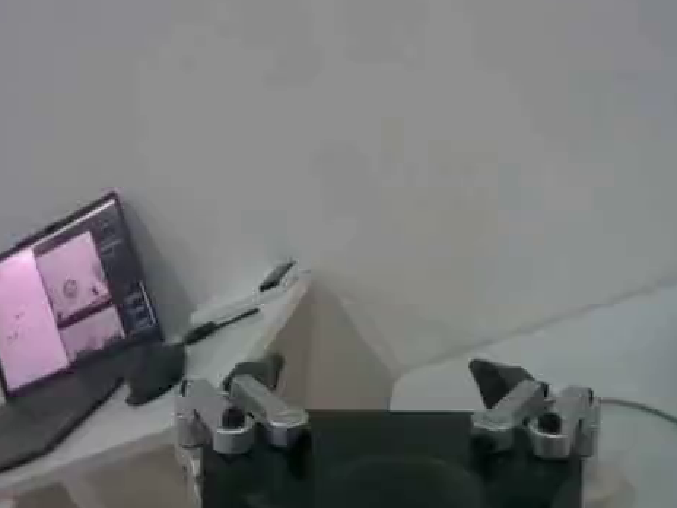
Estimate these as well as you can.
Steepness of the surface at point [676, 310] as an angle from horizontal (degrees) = 0
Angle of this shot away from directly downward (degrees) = 79
